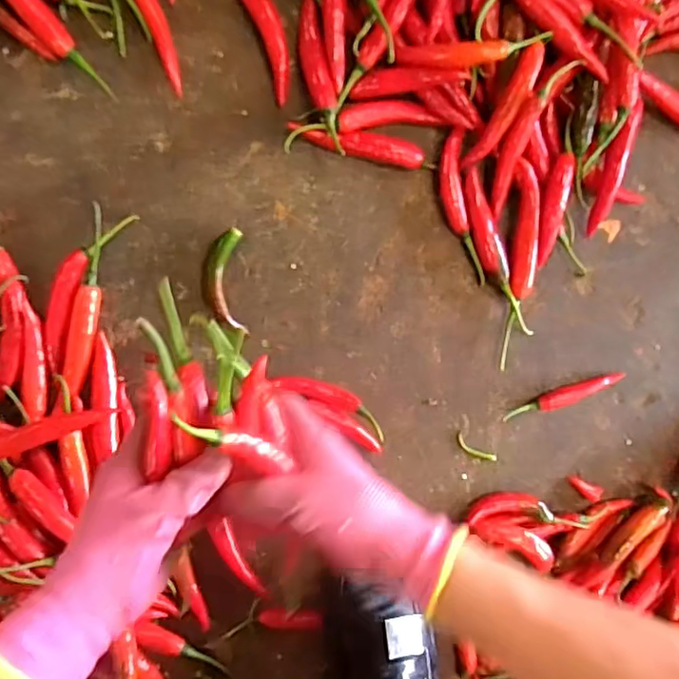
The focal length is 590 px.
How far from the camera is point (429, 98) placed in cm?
49.2

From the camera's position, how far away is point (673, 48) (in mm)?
533

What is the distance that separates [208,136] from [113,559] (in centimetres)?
34.4

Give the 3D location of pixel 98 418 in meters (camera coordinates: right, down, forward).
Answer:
(-0.201, 0.066, 0.494)

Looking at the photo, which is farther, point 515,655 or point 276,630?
point 276,630

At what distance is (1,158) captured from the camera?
1.597ft

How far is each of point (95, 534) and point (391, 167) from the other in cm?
36.4

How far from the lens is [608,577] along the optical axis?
55.6 cm

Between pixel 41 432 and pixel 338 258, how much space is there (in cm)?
28.6

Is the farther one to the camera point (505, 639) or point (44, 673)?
point (505, 639)

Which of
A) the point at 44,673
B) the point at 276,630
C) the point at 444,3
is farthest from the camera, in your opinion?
the point at 276,630

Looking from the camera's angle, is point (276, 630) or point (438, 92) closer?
point (438, 92)

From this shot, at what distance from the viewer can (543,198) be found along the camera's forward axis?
0.51 metres

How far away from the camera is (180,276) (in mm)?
513

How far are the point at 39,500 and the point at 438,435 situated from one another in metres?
0.35

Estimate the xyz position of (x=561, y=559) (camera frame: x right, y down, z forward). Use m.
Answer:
(0.214, 0.213, 0.571)

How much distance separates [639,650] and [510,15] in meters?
0.46

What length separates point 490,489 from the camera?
561 millimetres

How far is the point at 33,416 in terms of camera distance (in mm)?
497

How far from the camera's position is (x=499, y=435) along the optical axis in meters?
0.56

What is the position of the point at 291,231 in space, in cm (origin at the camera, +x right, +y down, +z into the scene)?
(-4.2, -9.4, 51.6)

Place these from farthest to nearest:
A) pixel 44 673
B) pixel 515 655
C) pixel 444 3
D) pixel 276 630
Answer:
1. pixel 276 630
2. pixel 444 3
3. pixel 515 655
4. pixel 44 673

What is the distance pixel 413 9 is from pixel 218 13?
0.526 feet
